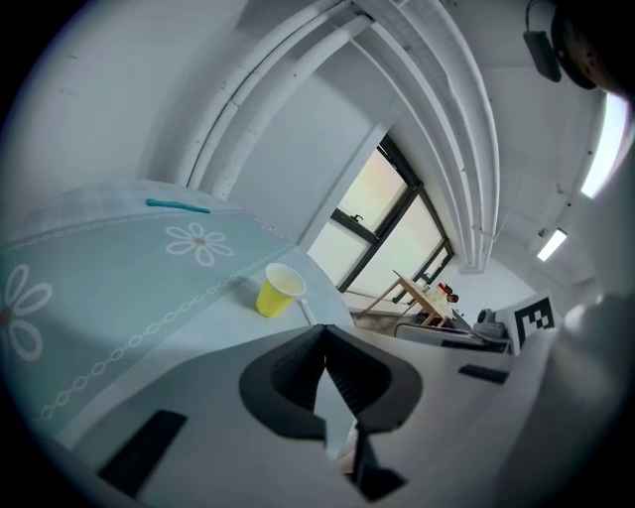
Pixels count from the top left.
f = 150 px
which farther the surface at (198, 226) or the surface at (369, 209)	the surface at (369, 209)
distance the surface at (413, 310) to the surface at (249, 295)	397 cm
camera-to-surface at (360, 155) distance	86 cm
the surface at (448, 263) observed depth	290 cm
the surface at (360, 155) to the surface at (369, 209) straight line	75 cm
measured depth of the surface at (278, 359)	6 cm
